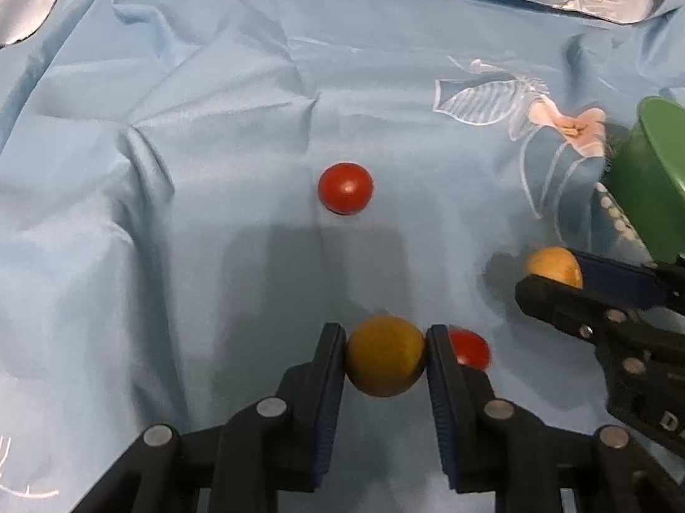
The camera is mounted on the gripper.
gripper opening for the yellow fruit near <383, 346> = 22 mm.
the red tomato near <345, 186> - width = 29 mm.
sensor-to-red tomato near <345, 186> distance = 191 mm.
